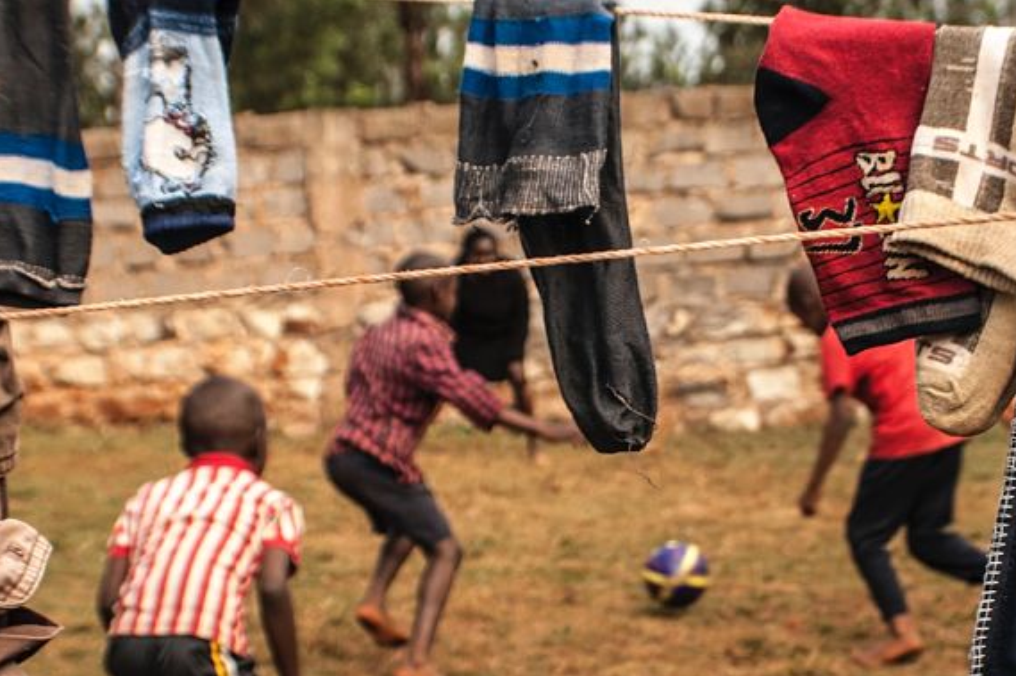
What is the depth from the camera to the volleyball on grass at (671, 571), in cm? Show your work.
Opposite edges: (676, 539), (676, 611)
True size across the line of sight ≈ 31.9 cm
Size in the image = 611 - 539 = 72 px
Focal length ≈ 1540 px
Distance = focal length · true size / size in the image = 1540 · 31.9 / 72 = 682.3 cm
